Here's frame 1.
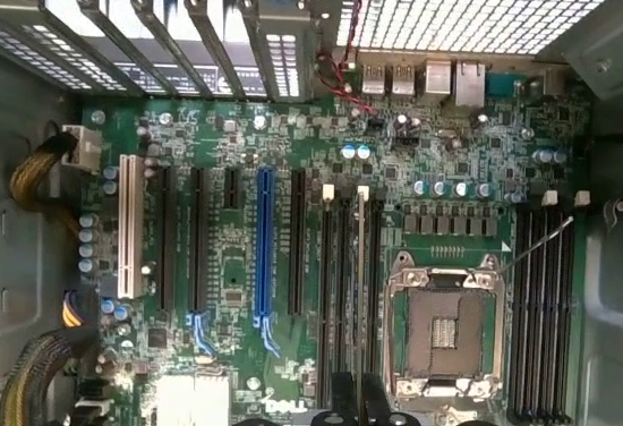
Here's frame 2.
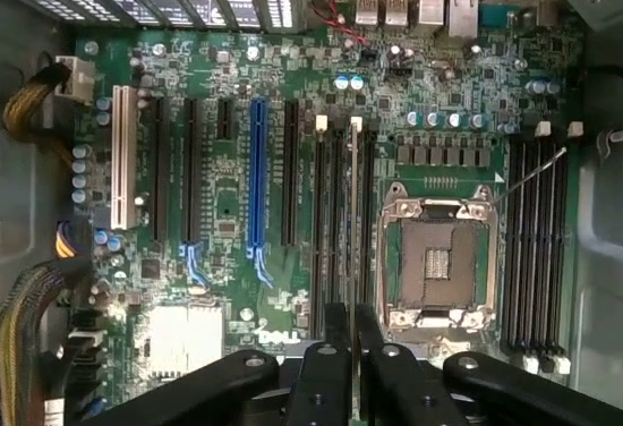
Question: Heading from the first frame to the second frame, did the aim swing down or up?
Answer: down

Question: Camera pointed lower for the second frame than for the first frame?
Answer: yes

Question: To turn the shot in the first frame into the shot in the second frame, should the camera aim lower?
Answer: yes

